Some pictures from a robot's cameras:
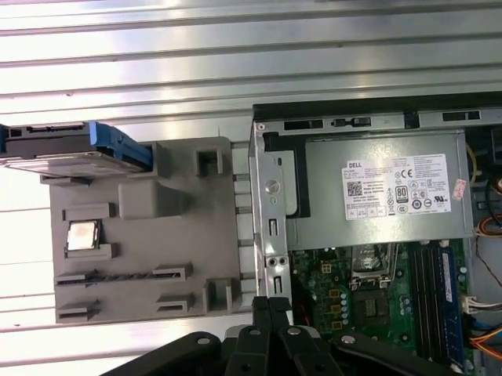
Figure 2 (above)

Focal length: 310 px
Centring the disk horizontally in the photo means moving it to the right.
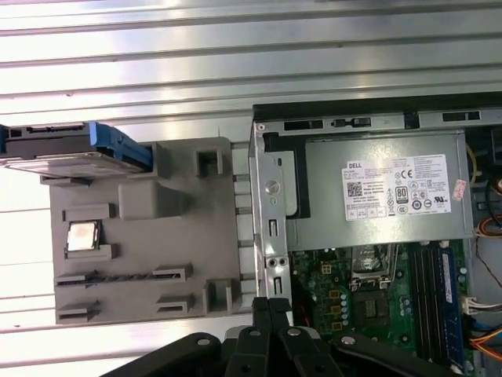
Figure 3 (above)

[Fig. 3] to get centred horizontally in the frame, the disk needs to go right.
